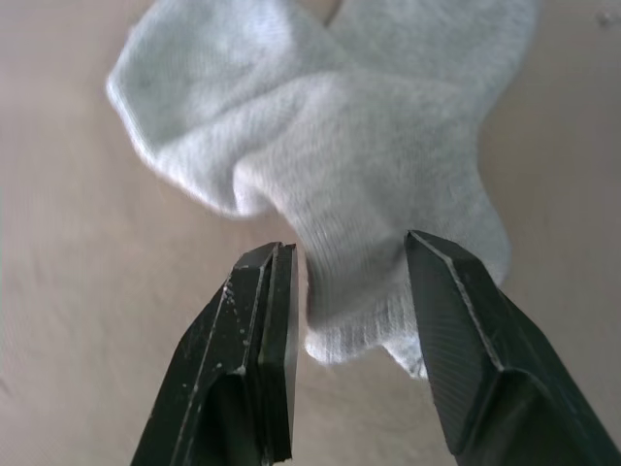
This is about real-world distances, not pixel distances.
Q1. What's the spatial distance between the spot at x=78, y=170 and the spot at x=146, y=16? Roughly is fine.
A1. Close to 5 centimeters.

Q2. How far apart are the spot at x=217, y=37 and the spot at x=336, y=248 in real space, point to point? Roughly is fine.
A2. Straight line: 9 centimeters.

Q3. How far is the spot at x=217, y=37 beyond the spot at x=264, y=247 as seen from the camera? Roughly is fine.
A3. The spot at x=217, y=37 is 4 centimeters farther back.

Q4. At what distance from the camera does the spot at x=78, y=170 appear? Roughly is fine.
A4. Maybe 11 centimeters.

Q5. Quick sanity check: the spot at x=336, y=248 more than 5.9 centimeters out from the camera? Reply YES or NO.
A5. YES

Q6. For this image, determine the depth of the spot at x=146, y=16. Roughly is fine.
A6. 12 centimeters or so.

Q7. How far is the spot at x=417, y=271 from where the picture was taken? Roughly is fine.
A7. 9 centimeters, roughly.

